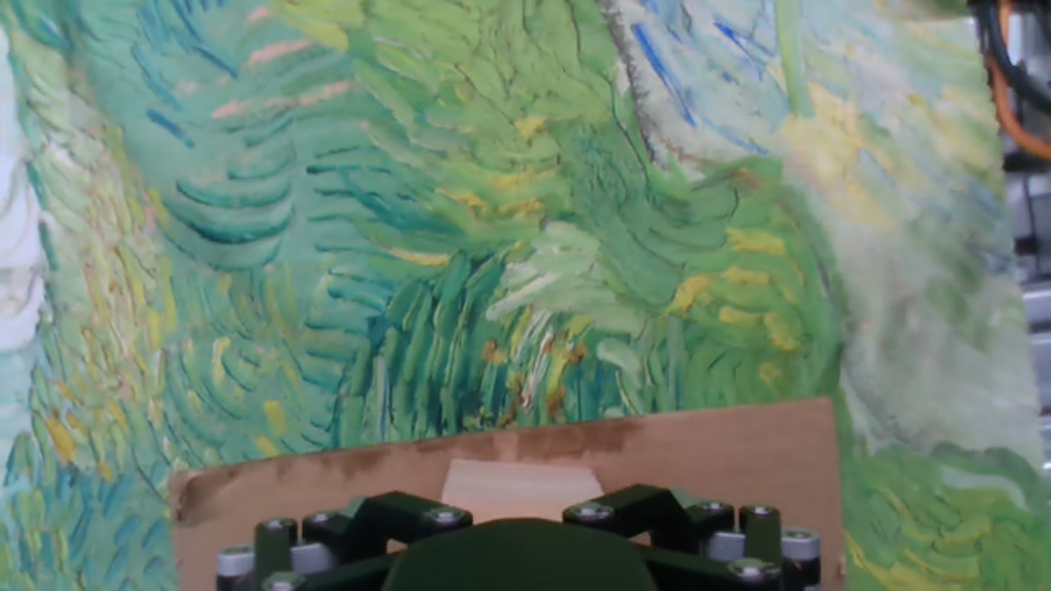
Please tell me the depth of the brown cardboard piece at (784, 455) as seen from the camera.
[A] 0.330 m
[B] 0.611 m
A

